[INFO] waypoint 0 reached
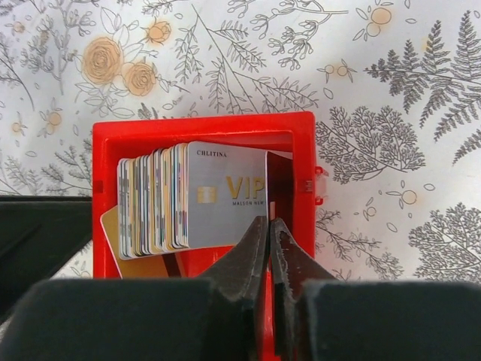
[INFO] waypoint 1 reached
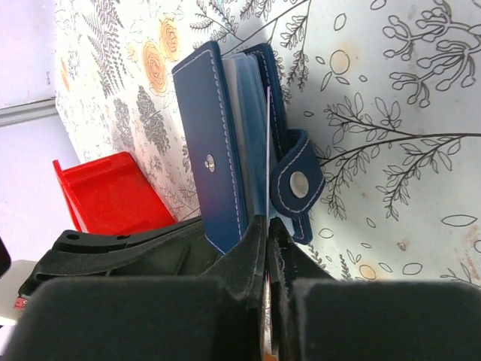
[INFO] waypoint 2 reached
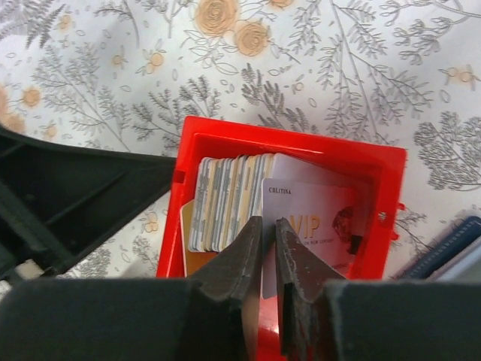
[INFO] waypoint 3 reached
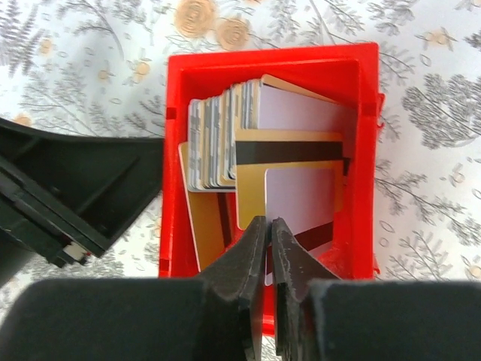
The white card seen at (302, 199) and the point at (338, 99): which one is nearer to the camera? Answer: It's the white card seen at (302, 199).
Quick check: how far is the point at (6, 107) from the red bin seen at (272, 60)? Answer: It's about 31.1 cm.
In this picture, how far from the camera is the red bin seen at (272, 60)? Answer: I'd estimate 17.7 cm.
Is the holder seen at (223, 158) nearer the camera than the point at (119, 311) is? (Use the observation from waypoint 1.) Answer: No
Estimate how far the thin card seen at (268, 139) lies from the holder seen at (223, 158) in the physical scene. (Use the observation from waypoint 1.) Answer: I'd say 2.2 cm.
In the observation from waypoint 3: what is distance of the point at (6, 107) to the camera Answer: About 35.4 cm from the camera.
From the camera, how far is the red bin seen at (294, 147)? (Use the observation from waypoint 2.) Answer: Its depth is about 16.8 cm.
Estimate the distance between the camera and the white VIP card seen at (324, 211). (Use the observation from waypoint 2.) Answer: It's 17.3 cm away.
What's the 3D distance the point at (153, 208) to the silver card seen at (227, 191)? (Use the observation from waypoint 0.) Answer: I'd say 4.0 cm.
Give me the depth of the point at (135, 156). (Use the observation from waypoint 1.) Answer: Roughly 39.0 cm.
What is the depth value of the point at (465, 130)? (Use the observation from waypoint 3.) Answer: Maybe 20.6 cm.
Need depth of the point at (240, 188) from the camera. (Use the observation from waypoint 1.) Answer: Estimated at 14.2 cm.
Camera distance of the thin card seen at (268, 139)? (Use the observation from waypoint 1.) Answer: Looks like 13.6 cm.
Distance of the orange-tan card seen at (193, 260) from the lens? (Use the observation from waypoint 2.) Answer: Its depth is about 18.8 cm.
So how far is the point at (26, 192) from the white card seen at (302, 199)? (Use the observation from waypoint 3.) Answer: 13.3 cm
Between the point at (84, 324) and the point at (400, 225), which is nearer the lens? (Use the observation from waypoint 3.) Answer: The point at (84, 324) is nearer.
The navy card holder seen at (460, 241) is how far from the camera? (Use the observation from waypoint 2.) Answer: Its depth is about 19.2 cm.
